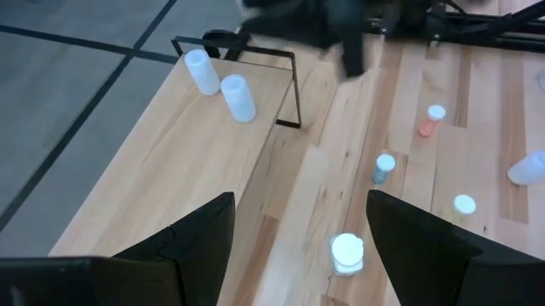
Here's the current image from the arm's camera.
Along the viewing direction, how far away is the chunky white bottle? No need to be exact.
Roughly 0.34 m from the viewpoint.
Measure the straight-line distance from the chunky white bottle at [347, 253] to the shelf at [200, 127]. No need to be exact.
The distance is about 0.26 m.
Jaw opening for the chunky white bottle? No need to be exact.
0.04 m
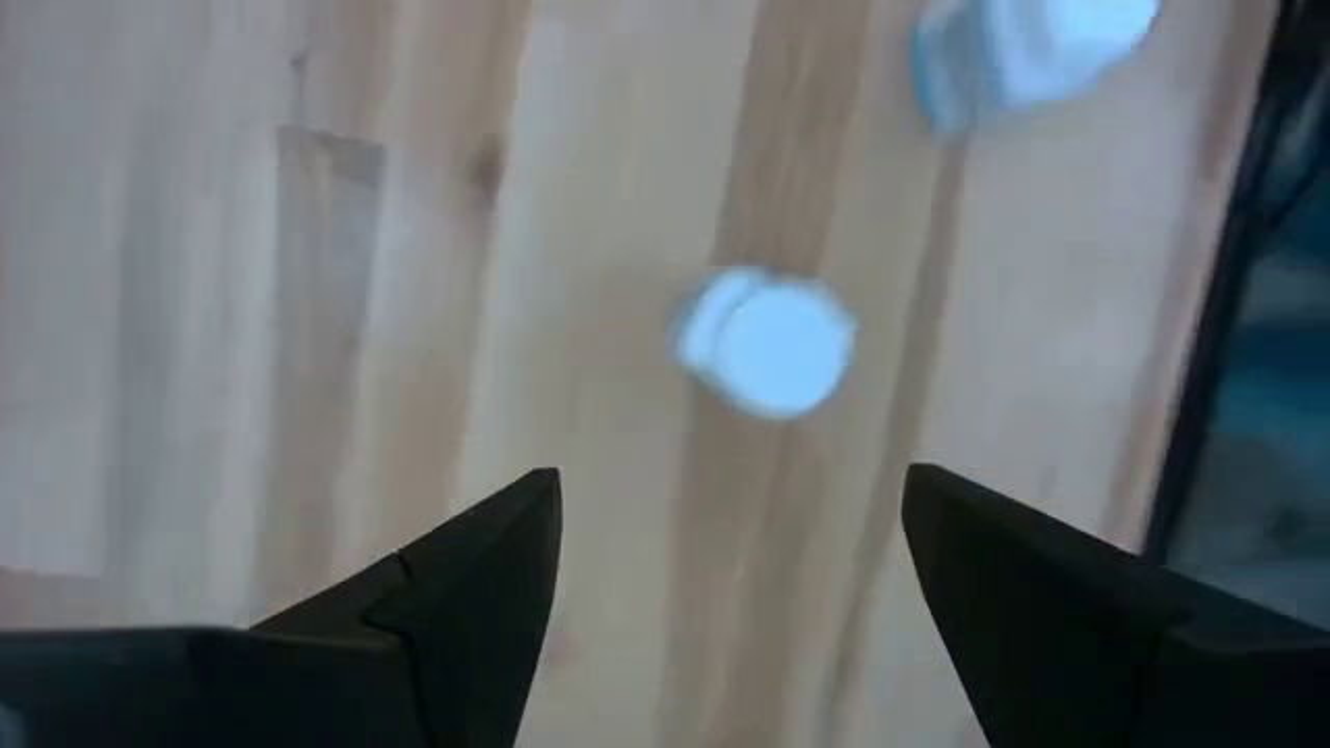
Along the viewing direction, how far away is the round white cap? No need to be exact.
Roughly 0.20 m from the viewpoint.
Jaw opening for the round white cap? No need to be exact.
0.06 m
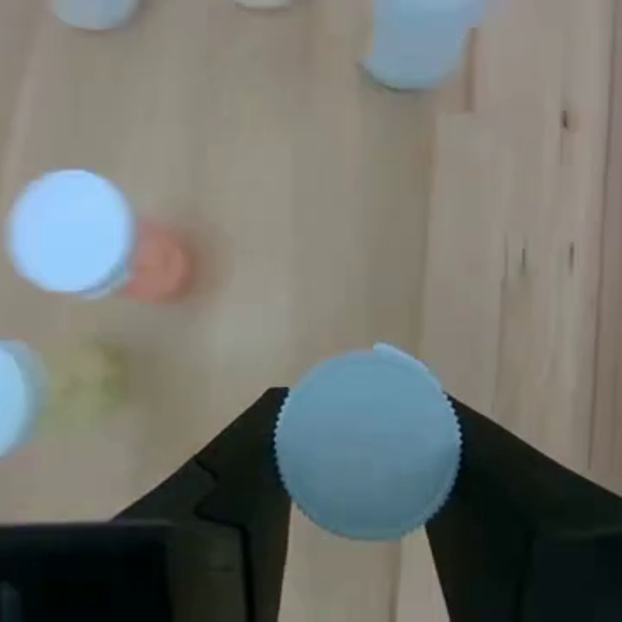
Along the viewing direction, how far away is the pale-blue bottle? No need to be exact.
Roughly 0.08 m from the viewpoint.
